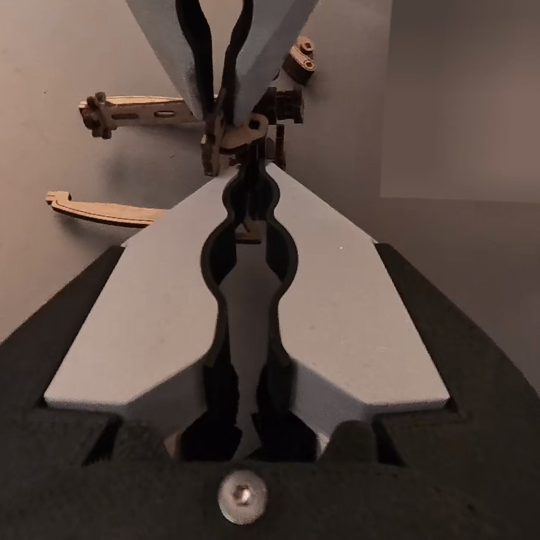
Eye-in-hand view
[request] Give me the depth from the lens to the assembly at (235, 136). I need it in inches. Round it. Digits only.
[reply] 5
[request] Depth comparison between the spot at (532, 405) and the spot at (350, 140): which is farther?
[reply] spot at (350, 140)
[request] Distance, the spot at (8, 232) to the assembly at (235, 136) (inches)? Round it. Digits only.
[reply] 4
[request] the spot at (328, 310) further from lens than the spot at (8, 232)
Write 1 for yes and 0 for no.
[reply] 0
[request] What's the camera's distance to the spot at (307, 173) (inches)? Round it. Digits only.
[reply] 8
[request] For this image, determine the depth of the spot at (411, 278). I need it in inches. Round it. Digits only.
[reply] 4
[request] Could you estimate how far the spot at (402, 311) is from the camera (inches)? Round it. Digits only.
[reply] 3
